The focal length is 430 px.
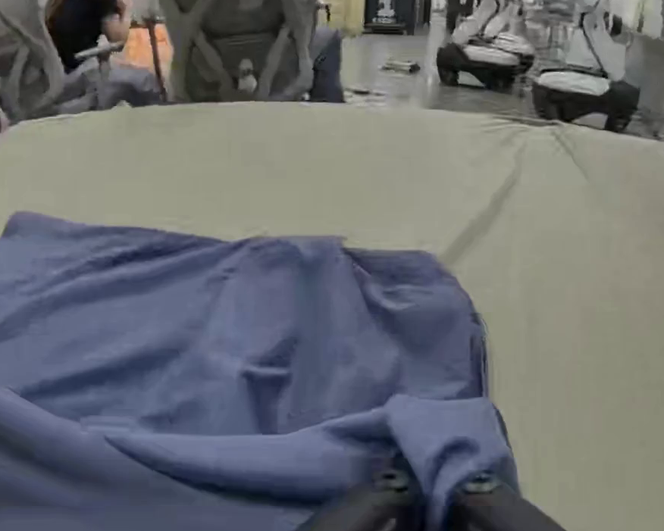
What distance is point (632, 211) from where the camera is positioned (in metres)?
0.470

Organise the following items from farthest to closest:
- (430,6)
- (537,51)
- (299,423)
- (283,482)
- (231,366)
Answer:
(430,6), (537,51), (231,366), (299,423), (283,482)

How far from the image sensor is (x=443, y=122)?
819 mm

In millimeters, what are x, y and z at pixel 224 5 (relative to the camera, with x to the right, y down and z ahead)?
(-322, -676, 1013)

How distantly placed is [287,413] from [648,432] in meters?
0.239

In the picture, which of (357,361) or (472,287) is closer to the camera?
(357,361)

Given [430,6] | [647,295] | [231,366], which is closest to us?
[231,366]

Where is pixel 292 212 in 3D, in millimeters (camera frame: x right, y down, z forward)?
(-47, -61, 506)

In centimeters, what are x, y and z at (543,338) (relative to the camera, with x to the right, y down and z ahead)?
(16.4, 5.9, 30.5)

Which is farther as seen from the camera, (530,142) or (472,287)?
(530,142)

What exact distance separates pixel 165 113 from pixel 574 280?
0.984m

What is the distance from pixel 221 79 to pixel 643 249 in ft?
3.898

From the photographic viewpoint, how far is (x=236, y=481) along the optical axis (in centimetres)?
18.6

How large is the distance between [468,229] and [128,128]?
82.9 centimetres

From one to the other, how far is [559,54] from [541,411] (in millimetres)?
4146

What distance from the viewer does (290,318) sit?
322mm

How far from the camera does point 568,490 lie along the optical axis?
20.1cm

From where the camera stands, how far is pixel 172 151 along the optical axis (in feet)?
2.425

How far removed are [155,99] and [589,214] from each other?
1.961 metres

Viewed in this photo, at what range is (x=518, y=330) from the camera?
0.317 metres

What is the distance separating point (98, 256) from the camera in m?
0.432

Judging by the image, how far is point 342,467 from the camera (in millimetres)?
178

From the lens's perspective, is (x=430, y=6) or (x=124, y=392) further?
(x=430, y=6)
